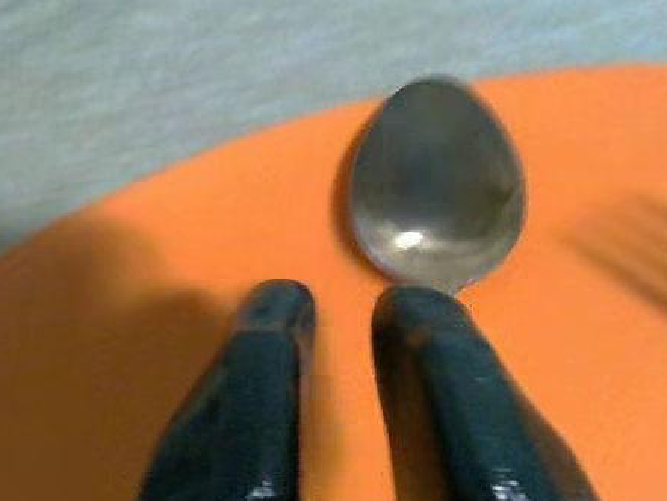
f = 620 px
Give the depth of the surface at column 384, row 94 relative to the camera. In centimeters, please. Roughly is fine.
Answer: 20 cm or so.
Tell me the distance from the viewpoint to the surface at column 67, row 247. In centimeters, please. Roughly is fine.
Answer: Estimated at 16 cm.
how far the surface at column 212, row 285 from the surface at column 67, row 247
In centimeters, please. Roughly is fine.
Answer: Close to 4 cm.
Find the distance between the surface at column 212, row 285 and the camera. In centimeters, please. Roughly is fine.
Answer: I'd estimate 15 cm.
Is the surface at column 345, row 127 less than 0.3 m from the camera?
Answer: yes
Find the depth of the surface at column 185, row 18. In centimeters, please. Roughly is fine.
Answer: Roughly 25 cm from the viewpoint.
